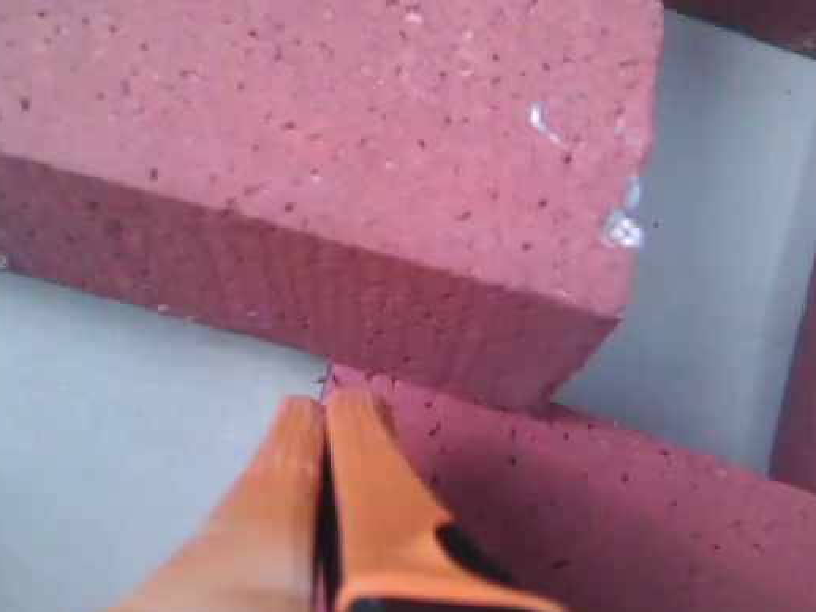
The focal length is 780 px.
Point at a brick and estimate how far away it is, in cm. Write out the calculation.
Pixel: (680, 554)
Endpoints: (557, 596), (614, 427)
Size in the image = √((614 − 557)² + (596 − 427)²) = 178 px
Real size ≈ 3.3 cm
Distance = focal length × real size ÷ size in the image = 780 × 3.3 ÷ 178 = 14.5 cm
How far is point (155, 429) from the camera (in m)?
0.193
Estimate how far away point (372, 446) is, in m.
0.097
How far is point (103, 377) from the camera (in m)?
0.195
